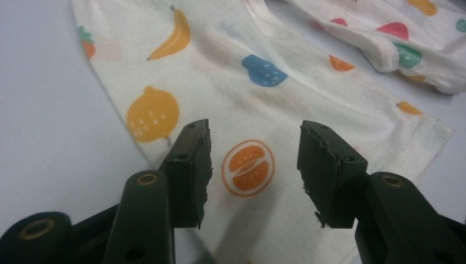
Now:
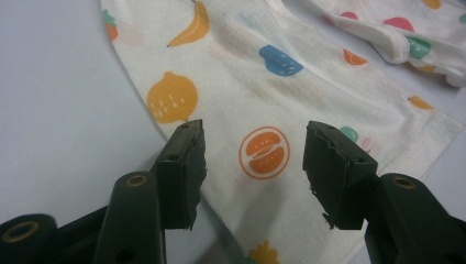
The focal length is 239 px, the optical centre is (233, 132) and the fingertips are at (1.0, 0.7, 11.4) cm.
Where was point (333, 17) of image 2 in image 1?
[322, 22]
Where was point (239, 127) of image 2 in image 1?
[222, 141]
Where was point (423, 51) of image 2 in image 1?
[413, 60]
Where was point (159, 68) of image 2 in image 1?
[139, 84]
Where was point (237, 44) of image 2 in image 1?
[220, 55]
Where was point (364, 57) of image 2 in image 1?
[351, 63]
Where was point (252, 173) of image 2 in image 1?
[235, 190]
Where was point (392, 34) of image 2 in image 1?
[381, 42]
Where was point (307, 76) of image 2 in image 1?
[291, 85]
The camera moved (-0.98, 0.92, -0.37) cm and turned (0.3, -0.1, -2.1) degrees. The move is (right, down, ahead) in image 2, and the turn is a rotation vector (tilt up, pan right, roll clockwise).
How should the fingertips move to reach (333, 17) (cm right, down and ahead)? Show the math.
Match in image 1: (322, 22)
Lens distortion: small
Without the rotation = (322, 22) rotated by (-0.3, 0.1, 2.1) degrees = (326, 27)
Disparity in y = 27 - 17 = 10 px
Pixels from centre = 27 - 132 = -105 px
Depth = (focal length * move down - pixels from centre * move ahead) / disparity = (239 * 0.92 - (-105) * (-0.37)) / 10 = (219.88 - 38.85) / 10 = 181.03 / 10 = 18.1 cm
Right of the camera ≈ 7.7 cm
Down from the camera ≈ -8.8 cm
From the fingertips = (right, down, depth) - fingertips = (7.7, -8.8, 18.1) - (1.0, 0.7, 11.4) = (6.7, -9.5, 6.7) cm
Is that point where the fingertips would close? no
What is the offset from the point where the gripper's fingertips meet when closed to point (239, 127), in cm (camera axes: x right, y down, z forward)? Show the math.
Match in image 1: (222, 141)
Lens distortion: small
Without the rotation = (222, 141) rotated by (-0.3, 0.1, 2.1) degrees = (222, 142)
Disparity in x = 222 - 239 = -17 px
Pixels from centre = 222 - 233 = -11 px
Depth = (focal length * move right - pixels from centre * move ahead) / disparity = (239 * (-0.98) - (-11) * (-0.37)) / (-17) = (-234.22 - 4.07) / (-17) = -238.29 / (-17) = 14.0 cm
Right of the camera = (x - centre x) * depth / focal length = (239 - 233) * 14.0 / 239 = 0.4 cm
Down from the camera = (y - centre y) * depth / focal length = (127 - 132) * 14.0 / 239 = -0.3 cm
From the fingertips = (right, down, depth) - fingertips = (0.4, -0.3, 14.0) - (1.0, 0.7, 11.4) = (-0.6, -1.0, 2.6) cm
Is that point where the fingertips would close? no
